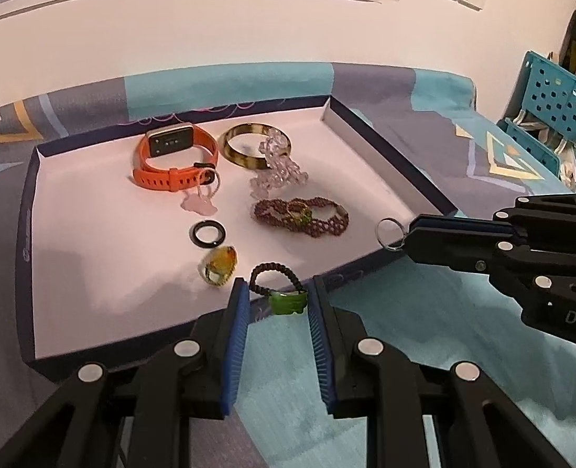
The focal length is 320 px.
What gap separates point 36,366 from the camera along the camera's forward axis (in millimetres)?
108

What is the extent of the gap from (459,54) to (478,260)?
55.5 centimetres

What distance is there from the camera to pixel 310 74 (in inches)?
14.17

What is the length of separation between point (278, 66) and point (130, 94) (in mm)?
173

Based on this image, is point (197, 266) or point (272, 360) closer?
point (272, 360)

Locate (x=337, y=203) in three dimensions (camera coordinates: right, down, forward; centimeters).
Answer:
(4.0, -2.4, 25.5)

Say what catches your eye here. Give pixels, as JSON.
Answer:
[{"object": "metal ring", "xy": [388, 231]}, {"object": "tortoiseshell bangle", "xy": [245, 152]}, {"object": "clear bead bracelet", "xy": [282, 173]}, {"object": "black ring", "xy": [209, 235]}, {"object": "orange watch", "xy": [174, 160]}, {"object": "maroon beaded bracelet", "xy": [300, 218]}]

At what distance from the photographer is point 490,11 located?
427mm

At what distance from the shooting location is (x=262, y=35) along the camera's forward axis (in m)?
0.31

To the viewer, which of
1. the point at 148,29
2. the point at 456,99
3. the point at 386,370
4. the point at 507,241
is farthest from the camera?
the point at 456,99

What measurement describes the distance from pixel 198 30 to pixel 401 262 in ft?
0.96

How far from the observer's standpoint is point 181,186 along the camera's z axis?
9.05 inches

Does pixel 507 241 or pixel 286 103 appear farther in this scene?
pixel 286 103

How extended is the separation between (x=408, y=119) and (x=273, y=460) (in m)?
0.40

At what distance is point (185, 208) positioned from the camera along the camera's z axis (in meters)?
0.22

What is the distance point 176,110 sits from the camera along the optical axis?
30.5 cm

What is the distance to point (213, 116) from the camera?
27.2cm

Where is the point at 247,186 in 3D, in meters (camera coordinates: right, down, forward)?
(-0.032, -0.037, 0.249)
